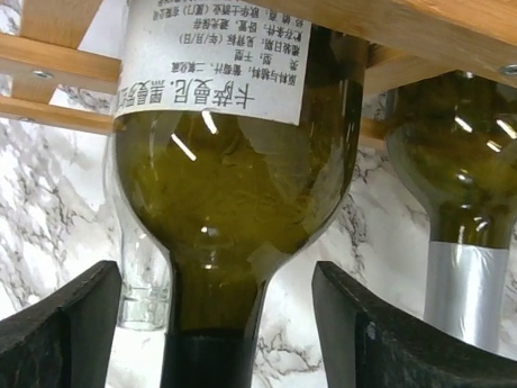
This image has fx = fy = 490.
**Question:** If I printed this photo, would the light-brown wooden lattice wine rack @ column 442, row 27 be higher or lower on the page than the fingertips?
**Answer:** higher

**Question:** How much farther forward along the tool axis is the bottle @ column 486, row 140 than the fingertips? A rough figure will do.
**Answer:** 2 inches

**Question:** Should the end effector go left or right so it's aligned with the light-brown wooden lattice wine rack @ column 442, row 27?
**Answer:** right

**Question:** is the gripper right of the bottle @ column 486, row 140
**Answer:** no

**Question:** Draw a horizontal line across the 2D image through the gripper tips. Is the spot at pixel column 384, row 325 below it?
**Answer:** yes

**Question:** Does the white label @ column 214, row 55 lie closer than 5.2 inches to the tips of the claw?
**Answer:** yes

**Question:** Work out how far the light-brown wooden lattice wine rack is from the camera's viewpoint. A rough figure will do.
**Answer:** 4 inches

